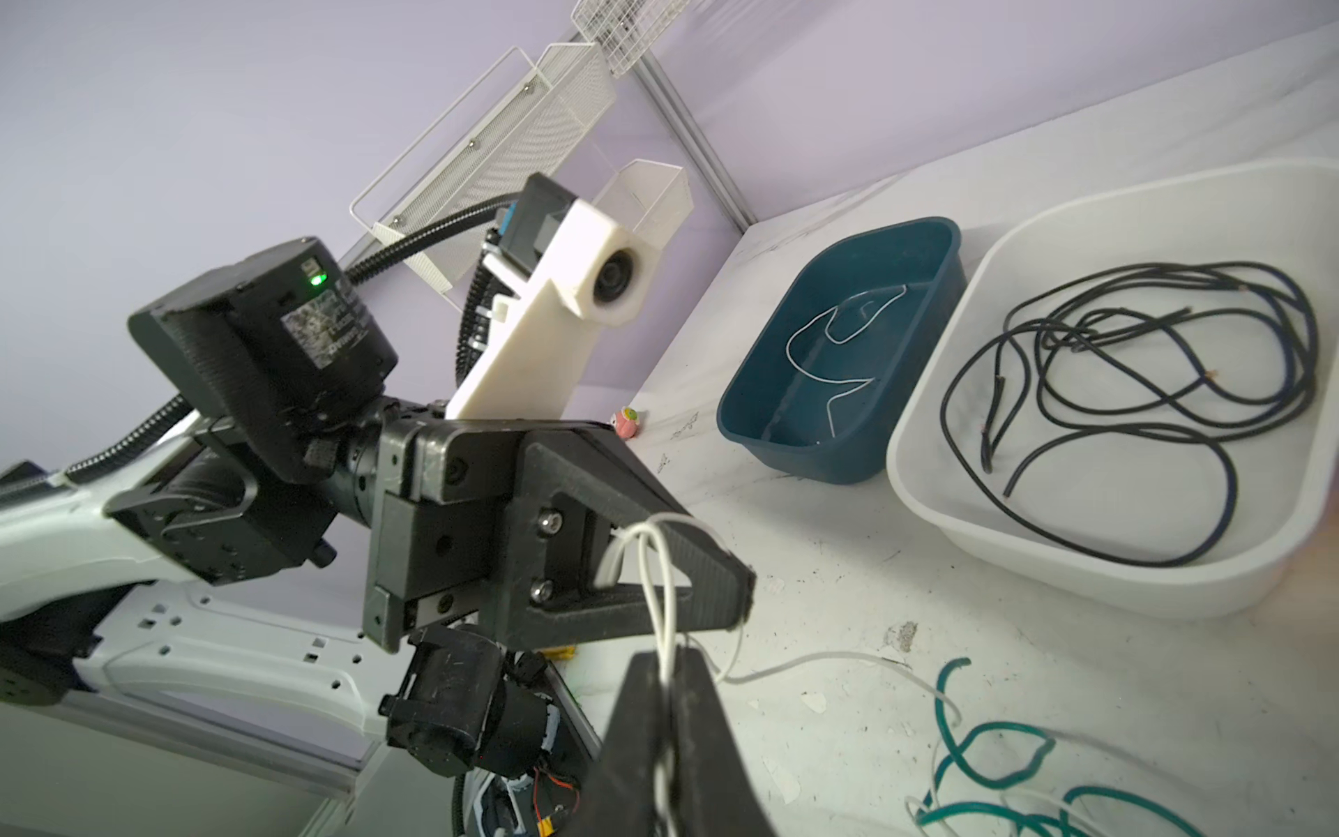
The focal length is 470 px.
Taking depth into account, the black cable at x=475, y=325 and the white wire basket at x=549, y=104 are 478 millimetres apart.
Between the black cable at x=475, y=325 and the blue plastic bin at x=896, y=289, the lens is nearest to the black cable.
